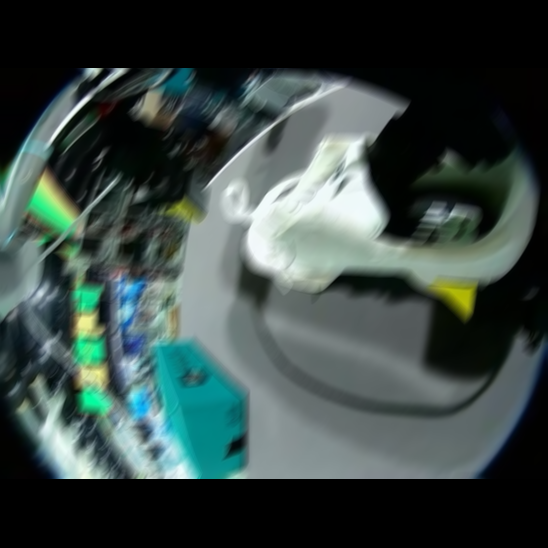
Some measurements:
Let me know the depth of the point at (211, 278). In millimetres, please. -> approx. 466 mm
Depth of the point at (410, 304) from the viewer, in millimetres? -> approx. 127 mm
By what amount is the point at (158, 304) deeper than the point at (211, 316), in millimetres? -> approx. 3151 mm
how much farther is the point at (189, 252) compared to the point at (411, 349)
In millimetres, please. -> approx. 574 mm
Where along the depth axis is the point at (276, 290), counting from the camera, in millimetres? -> approx. 265 mm
